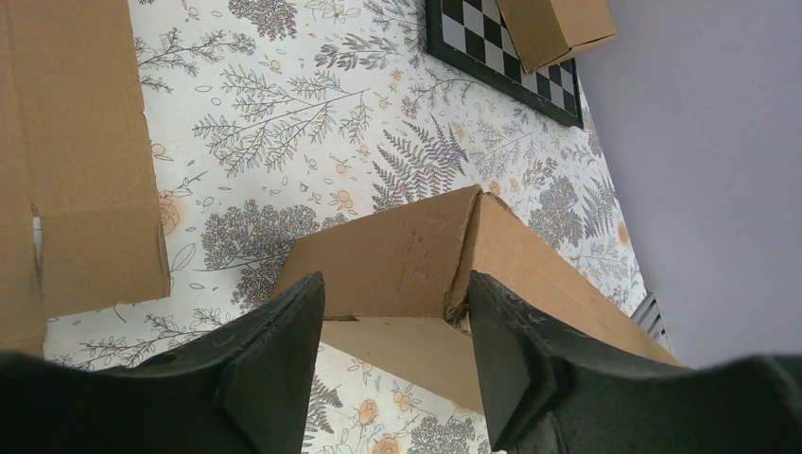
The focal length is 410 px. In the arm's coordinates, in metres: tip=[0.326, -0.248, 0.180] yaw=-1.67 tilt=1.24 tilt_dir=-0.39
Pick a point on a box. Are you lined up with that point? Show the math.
Box: pixel (396, 259)
Spot straight below the gripper: (241, 307)
Error right in the image ≈ 0.025 m
Error up in the image ≈ 0.017 m
Image right, in the arm's axes = (cos(yaw), sin(yaw)) = (cos(-1.67), sin(-1.67)) = (-0.099, -0.995)
Image up, in the arm's axes = (-sin(yaw), cos(yaw)) = (0.995, -0.099)
Move = error right × image right + error up × image up = 0.025 × (-0.099, -0.995) + 0.017 × (0.995, -0.099) = (0.014, -0.027) m
New position = tip + move = (0.326, -0.248) + (0.014, -0.027) = (0.340, -0.275) m
Length of the move = √(0.014² + (-0.027)²) = 0.030 m
Lined up (within 0.02 m)? 0.030 ≥ 0.02, so no
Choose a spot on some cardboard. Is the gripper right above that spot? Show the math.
Cardboard: pixel (76, 165)
Spot straight below the gripper: (241, 307)
Error right in the image ≈ -0.102 m
Error up in the image ≈ 0.073 m
Image right, in the arm's axes = (cos(yaw), sin(yaw)) = (cos(-1.67), sin(-1.67)) = (-0.099, -0.995)
Image up, in the arm's axes = (-sin(yaw), cos(yaw)) = (0.995, -0.099)
Move = error right × image right + error up × image up = -0.102 × (-0.099, -0.995) + 0.073 × (0.995, -0.099) = (0.083, 0.094) m
New position = tip + move = (0.326, -0.248) + (0.083, 0.094) = (0.409, -0.154) m
Length of the move = √(0.083² + 0.094²) = 0.125 m
Lined up (within 0.02 m)? 0.125 ≥ 0.02, so no
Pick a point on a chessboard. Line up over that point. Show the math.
Chessboard: pixel (469, 42)
Spot straight below the gripper: (241, 307)
Error right in the image ≈ 0.215 m
Error up in the image ≈ 0.311 m
Image right, in the arm's axes = (cos(yaw), sin(yaw)) = (cos(-1.67), sin(-1.67)) = (-0.099, -0.995)
Image up, in the arm's axes = (-sin(yaw), cos(yaw)) = (0.995, -0.099)
Move = error right × image right + error up × image up = 0.215 × (-0.099, -0.995) + 0.311 × (0.995, -0.099) = (0.288, -0.245) m
New position = tip + move = (0.326, -0.248) + (0.288, -0.245) = (0.614, -0.493) m
Length of the move = √(0.288² + (-0.245)²) = 0.378 m
Lined up before moving (within 0.02 m)? 0.378 ≥ 0.02, so no
